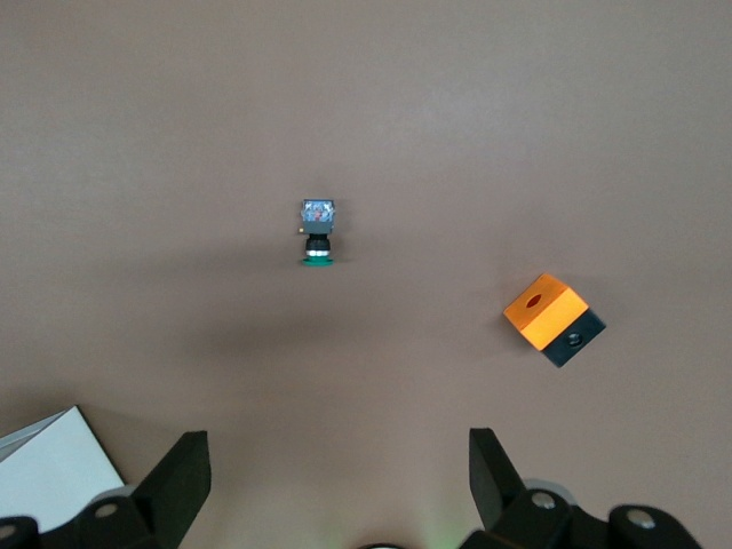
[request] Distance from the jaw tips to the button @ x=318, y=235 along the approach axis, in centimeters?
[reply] Roughly 37.1 centimeters.
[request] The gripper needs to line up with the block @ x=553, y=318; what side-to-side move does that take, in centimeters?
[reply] Something like 21.6 centimeters right.
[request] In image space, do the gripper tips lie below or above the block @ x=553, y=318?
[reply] In the image, the gripper tips are below the block @ x=553, y=318.
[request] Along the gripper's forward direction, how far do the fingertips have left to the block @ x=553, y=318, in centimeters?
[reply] About 31.8 centimeters, forward only.
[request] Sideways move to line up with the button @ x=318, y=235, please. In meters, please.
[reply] I'd say 0.045 meters left.
